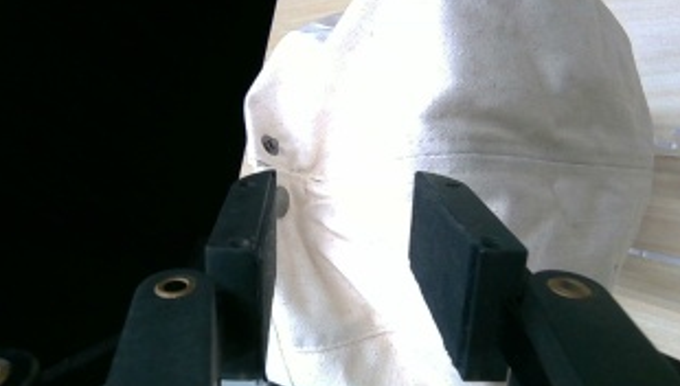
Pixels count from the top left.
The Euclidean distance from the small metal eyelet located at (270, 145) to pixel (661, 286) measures 25.6cm.
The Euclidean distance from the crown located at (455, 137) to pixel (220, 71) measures 109.9cm.
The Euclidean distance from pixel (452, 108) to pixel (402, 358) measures 9.5cm.
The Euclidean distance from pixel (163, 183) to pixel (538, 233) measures 107.4cm.
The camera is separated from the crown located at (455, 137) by 14.1cm.
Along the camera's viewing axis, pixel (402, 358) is 18.0cm out.
